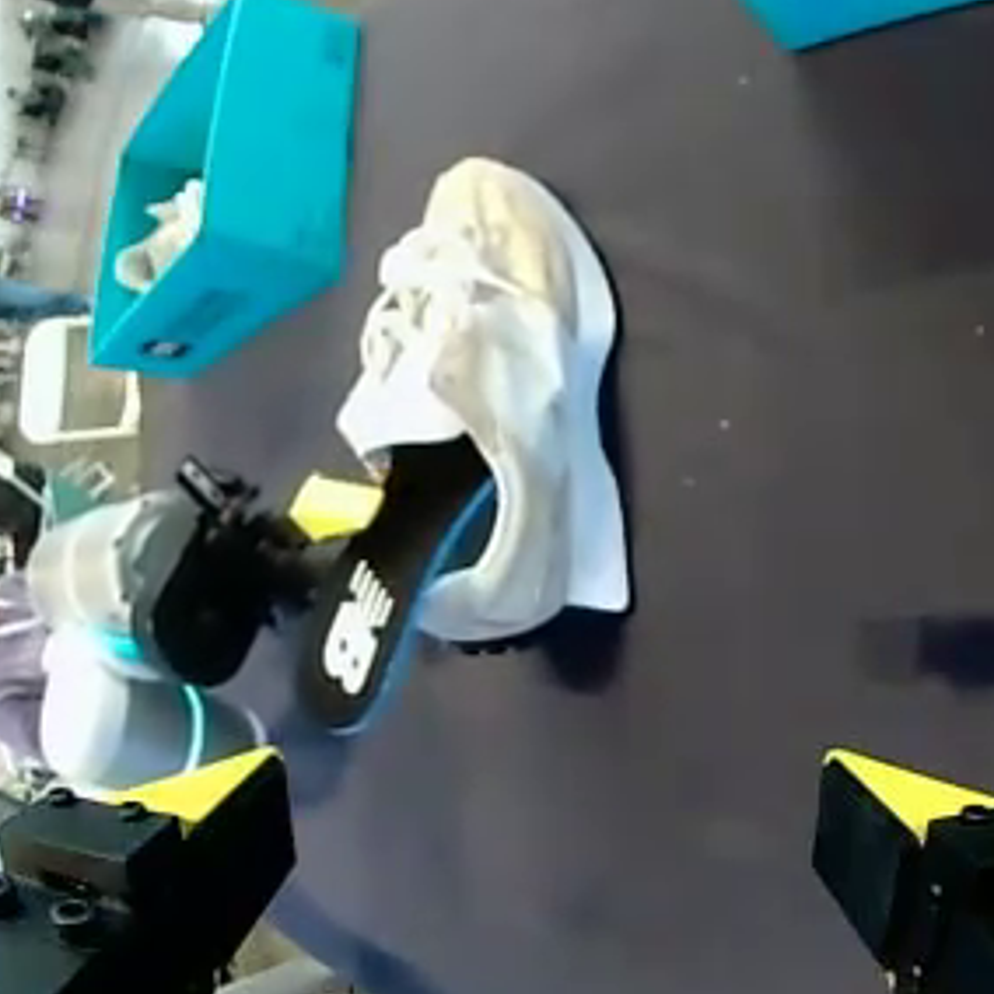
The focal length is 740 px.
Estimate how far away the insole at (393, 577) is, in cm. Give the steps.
Actual span ≈ 14.4 cm
Edges: (319, 715), (467, 441)
Apparent span = √((467 − 319)² + (715 − 441)²) = 311 px
Depth = focal length × actual span / apparent span = 740 × 14.4 / 311 = 34.3 cm
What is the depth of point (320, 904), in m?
0.601
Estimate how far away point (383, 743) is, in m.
0.529
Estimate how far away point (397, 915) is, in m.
0.518
